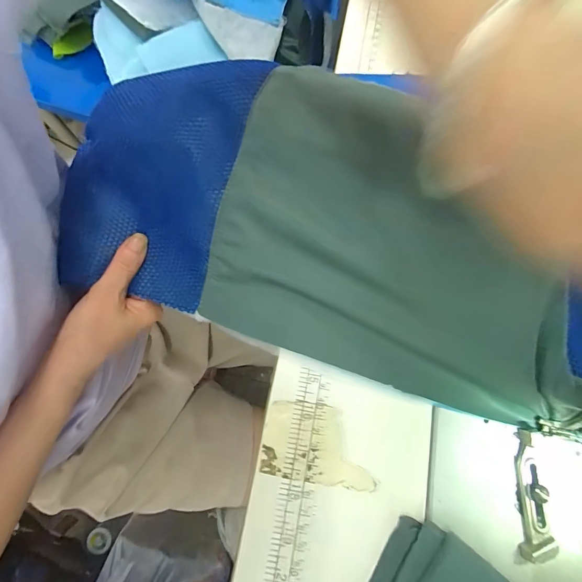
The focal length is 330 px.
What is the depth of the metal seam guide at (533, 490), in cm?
22.5
